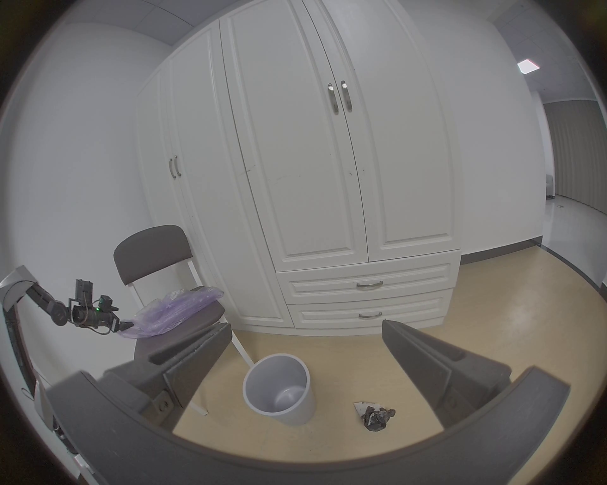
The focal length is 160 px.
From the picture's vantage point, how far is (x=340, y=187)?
539 mm

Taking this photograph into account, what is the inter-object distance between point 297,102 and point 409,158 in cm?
42.4

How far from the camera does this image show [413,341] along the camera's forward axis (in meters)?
0.062

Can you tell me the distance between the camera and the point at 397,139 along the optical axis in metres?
0.437

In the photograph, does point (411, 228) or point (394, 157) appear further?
point (411, 228)

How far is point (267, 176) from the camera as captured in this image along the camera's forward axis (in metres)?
0.578

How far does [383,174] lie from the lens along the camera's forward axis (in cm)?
49.0

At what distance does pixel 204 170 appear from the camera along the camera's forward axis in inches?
24.49

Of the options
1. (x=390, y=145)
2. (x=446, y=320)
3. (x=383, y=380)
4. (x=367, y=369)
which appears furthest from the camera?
(x=446, y=320)

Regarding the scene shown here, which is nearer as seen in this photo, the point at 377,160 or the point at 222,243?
the point at 377,160

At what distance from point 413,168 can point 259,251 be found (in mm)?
676

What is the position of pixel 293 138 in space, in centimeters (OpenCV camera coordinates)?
(-3.5, -36.0, 51.0)

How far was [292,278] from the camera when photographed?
714mm

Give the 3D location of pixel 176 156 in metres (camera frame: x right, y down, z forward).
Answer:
(-0.626, -0.423, 0.622)

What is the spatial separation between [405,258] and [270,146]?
65.4 cm

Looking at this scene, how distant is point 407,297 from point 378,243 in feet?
0.983

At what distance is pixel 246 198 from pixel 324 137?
373 millimetres

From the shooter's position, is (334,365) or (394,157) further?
(334,365)

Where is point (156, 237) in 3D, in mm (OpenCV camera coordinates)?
(-707, -25, 628)

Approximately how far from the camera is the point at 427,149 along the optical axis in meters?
0.420

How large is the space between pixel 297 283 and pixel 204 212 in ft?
1.794

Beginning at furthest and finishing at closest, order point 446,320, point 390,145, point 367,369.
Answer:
point 446,320 > point 367,369 > point 390,145

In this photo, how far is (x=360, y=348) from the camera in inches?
27.70
